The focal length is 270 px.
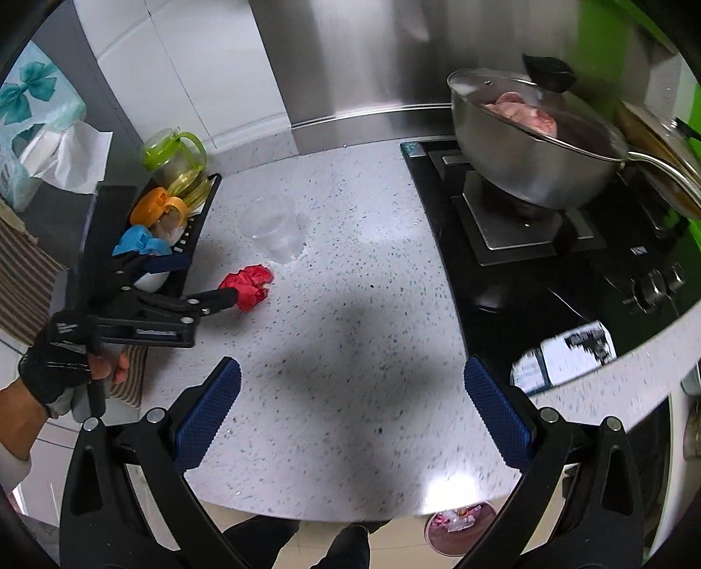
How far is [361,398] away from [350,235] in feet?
0.65

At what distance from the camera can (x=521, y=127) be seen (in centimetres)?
16.0

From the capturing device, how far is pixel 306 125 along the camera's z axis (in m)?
0.41

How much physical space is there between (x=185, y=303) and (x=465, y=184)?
35.9 cm

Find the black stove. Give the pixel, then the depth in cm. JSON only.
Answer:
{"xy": [504, 280], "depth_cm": 26.1}

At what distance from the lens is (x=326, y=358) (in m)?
0.26

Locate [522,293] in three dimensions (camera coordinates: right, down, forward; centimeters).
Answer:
(18.5, 1.1, 24.9)

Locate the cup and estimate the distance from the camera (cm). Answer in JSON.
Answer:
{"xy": [276, 234], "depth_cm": 27.2}

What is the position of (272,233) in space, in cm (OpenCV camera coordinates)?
(-8.1, -5.1, 26.8)

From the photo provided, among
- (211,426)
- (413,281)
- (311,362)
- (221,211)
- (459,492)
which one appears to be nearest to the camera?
(211,426)

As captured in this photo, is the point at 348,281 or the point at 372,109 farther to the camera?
the point at 372,109

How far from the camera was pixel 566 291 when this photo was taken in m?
0.24

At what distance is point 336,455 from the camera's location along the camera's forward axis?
0.21 m

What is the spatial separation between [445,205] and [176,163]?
0.43m

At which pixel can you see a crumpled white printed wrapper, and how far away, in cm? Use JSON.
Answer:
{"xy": [565, 357], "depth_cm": 20.4}

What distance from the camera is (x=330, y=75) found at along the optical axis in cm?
33.5

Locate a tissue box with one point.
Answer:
(35, 127)

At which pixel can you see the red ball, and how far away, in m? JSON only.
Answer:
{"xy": [250, 287], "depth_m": 0.279}

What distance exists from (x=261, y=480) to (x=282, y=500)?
29 mm

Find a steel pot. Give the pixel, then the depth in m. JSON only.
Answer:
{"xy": [535, 158], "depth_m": 0.174}

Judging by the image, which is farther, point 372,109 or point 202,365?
point 372,109

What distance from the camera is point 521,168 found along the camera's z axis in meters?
0.20

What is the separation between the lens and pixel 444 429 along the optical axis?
0.21 meters
